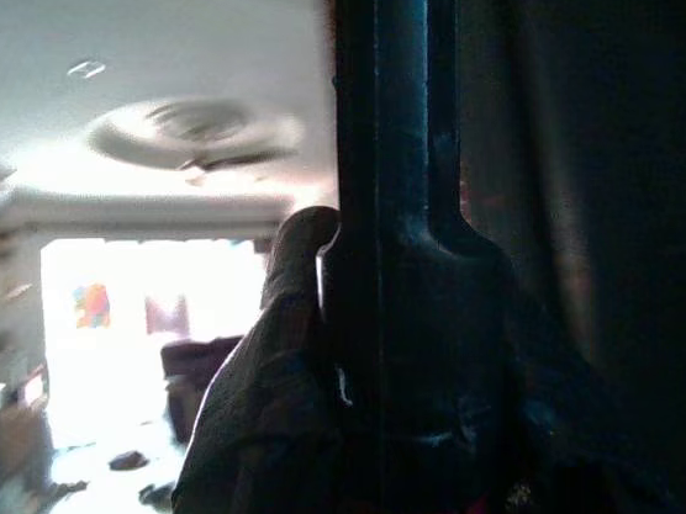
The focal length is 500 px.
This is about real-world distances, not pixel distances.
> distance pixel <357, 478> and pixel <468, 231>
approx. 33 mm
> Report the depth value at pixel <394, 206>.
approx. 57 mm
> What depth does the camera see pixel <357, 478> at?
approx. 62 mm
